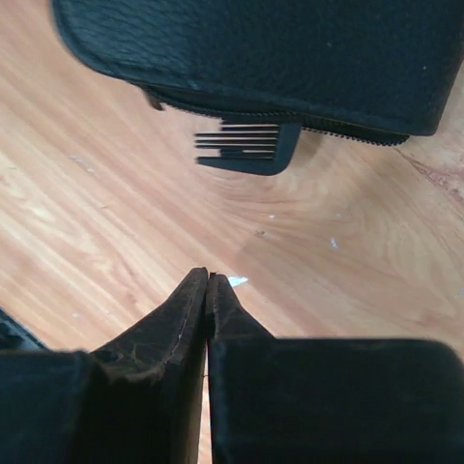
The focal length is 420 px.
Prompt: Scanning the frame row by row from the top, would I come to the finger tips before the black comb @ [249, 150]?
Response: no

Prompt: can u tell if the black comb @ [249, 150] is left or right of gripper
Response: right

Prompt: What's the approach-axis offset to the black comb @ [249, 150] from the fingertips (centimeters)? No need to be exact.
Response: 3

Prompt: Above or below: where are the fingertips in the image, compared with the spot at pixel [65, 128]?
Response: below

